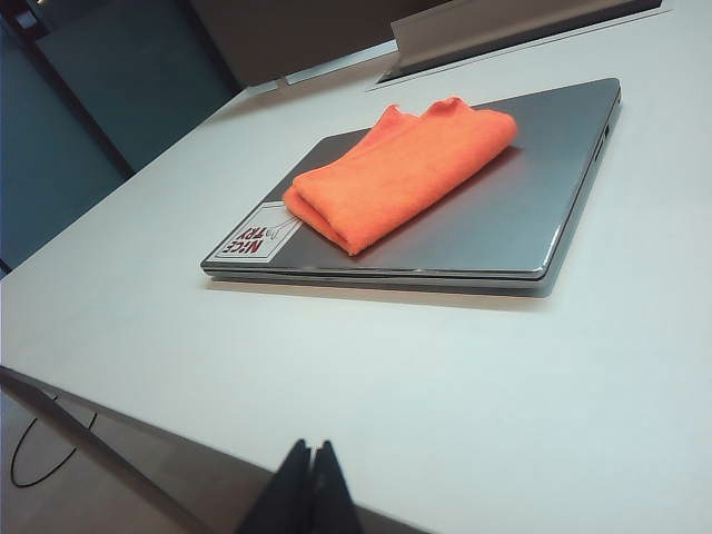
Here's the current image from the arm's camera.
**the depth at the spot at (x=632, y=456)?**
Approx. 19.7 centimetres.

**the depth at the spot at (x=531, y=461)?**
Approx. 21.3 centimetres.

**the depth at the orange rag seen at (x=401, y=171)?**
Approx. 39.4 centimetres.

